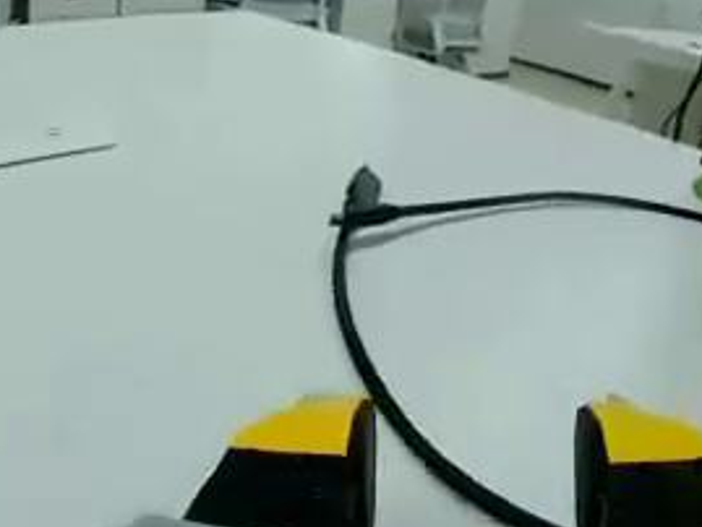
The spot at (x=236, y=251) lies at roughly 25.5 cm from the camera.
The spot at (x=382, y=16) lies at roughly 281.9 cm from the camera.
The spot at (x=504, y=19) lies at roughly 401.0 cm from the camera.
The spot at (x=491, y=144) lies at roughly 41.7 cm from the camera.
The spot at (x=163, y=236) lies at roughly 25.9 cm from the camera.
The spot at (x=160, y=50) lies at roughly 61.3 cm from the camera.
